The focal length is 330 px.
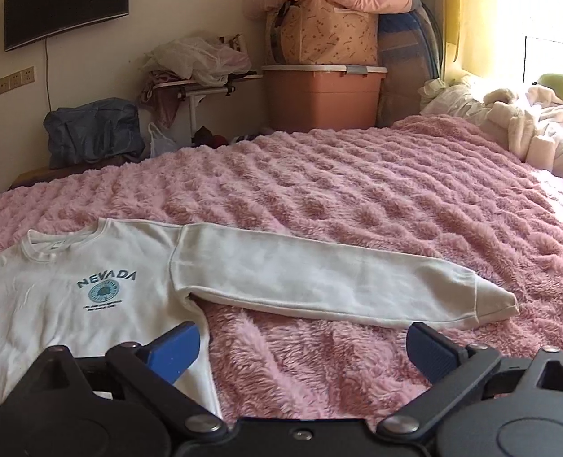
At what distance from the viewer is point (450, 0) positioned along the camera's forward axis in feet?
3.609

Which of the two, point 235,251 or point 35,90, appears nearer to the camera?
point 235,251

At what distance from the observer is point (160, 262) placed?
1.596 feet

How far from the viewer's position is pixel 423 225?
535 mm

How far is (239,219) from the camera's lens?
0.588m

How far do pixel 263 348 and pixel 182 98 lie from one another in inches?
61.64

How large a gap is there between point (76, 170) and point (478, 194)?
5.485 feet

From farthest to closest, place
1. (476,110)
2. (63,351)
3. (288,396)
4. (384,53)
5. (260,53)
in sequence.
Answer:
(260,53)
(384,53)
(476,110)
(288,396)
(63,351)

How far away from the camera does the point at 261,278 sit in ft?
1.431

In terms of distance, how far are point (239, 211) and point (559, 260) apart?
566 mm

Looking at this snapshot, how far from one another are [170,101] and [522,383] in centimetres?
189.6

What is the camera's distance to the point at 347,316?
0.365 meters

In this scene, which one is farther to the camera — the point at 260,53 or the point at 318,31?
the point at 260,53

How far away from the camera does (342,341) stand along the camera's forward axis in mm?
338

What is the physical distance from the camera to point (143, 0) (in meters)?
1.382

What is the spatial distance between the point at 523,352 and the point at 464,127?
3.308 feet

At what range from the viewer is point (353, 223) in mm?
571

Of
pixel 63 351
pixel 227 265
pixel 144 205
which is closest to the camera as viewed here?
pixel 63 351

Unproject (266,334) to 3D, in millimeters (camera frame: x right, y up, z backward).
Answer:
(-17, -116, -355)

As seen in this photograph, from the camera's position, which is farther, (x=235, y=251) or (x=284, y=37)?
(x=284, y=37)

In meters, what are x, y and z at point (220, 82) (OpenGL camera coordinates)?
(-0.286, 0.674, -1.428)

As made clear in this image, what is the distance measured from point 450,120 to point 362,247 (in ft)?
2.879

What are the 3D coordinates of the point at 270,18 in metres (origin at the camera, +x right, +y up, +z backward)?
(-0.073, 1.063, -1.451)
